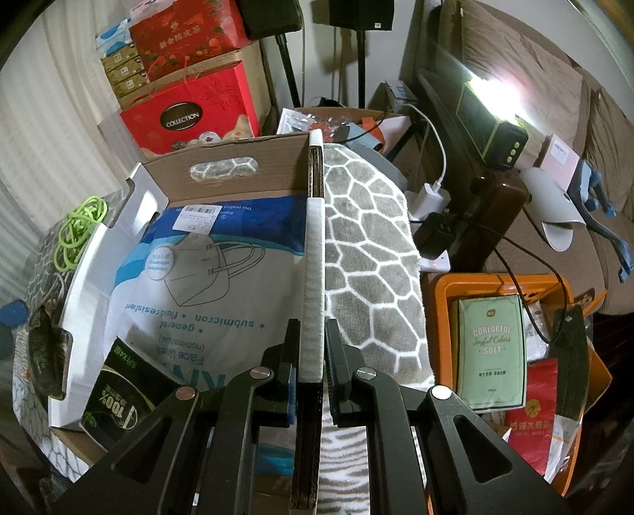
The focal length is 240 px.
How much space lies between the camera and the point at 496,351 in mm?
183

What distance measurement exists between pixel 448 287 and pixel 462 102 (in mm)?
333

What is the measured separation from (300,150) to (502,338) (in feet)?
0.880

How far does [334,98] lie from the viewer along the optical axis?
84.0cm

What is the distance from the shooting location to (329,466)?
10.9 centimetres

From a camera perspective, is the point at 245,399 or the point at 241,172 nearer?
the point at 245,399

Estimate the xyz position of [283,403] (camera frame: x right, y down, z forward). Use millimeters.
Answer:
(-9, 46, 71)

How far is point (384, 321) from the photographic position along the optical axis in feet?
0.520

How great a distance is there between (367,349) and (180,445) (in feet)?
0.411

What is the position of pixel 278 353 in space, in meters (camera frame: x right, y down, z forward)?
(-0.013, 0.037, 0.095)

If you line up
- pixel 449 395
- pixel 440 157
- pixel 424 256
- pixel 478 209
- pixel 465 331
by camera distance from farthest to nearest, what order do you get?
pixel 440 157, pixel 424 256, pixel 478 209, pixel 465 331, pixel 449 395

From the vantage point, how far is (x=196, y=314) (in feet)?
0.501

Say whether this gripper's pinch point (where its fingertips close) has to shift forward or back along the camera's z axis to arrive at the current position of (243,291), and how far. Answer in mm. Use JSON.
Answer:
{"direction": "forward", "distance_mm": 32}

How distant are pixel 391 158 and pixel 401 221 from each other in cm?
36.1

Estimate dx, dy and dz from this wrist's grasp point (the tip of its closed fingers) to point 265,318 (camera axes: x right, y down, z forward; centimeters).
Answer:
(-3.0, 0.0, 2.5)

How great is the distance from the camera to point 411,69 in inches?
25.18

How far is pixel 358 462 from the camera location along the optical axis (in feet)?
0.360

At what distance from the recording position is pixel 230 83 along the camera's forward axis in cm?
40.0

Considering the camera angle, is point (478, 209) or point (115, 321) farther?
point (478, 209)

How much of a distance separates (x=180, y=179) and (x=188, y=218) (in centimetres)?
5.8

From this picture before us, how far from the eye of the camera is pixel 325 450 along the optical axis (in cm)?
11.5

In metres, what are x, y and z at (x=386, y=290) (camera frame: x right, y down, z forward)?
(0.055, 0.020, 0.171)

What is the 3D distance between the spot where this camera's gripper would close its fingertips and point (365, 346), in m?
0.043

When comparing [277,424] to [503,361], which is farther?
[503,361]

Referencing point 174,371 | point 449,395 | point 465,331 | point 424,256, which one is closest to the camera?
point 449,395

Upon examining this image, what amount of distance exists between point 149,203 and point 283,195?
141 mm

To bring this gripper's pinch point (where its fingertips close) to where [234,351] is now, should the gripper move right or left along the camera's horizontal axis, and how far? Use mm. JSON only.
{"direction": "left", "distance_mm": 50}
